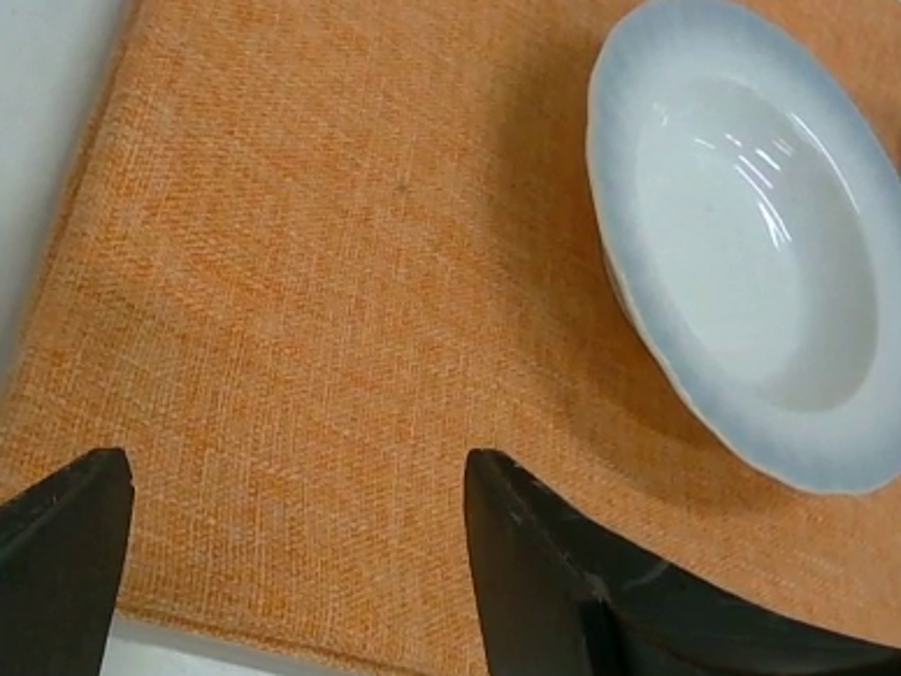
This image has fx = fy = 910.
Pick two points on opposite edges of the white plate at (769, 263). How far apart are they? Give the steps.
Actual span: about 18.0 cm
Opposite edges: (642, 5), (881, 483)
Span in the image = sqrt((881 - 642)^2 + (483 - 5)^2) = 534 px
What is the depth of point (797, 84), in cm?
34.7
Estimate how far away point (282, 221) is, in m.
0.248
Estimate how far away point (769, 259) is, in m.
0.352
